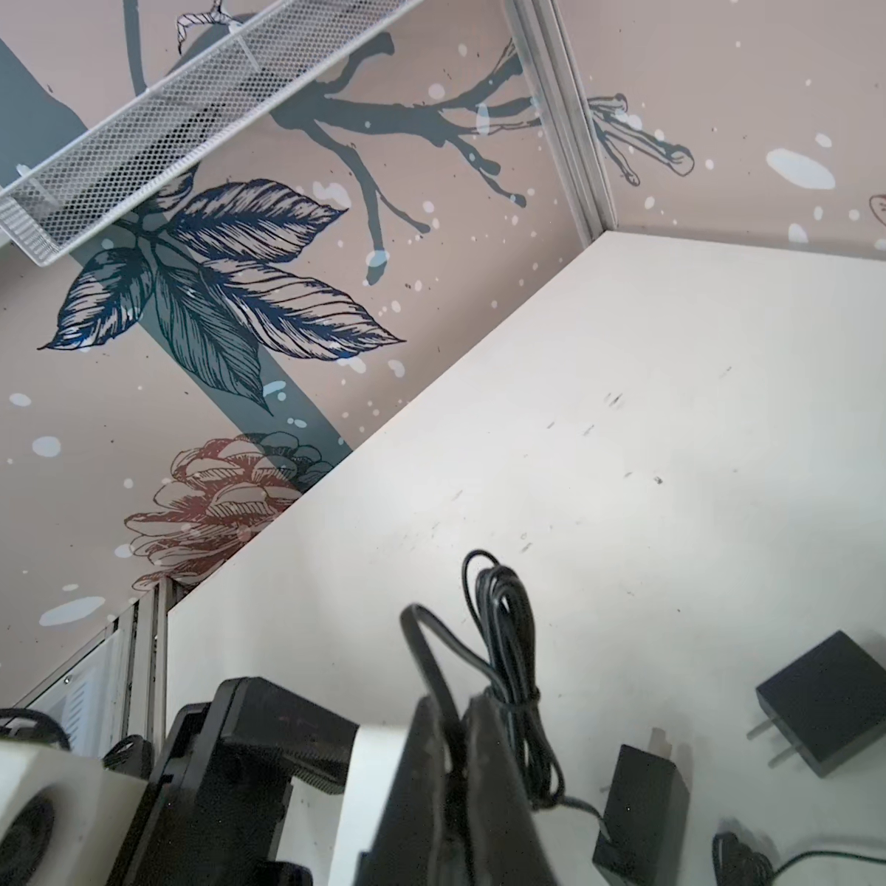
Question: In this image, is the black cube-shaped wall adapter located at (834, 699) narrower than 0.04 metres? Return a boolean.
Answer: false

